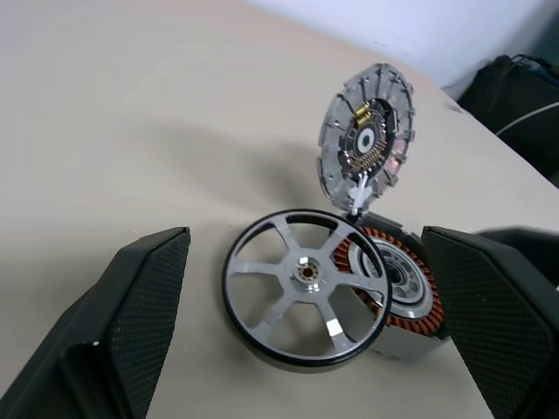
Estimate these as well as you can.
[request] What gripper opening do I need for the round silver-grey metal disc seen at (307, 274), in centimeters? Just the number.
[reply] 8.7
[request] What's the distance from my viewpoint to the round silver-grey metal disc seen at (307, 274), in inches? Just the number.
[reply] 7.2
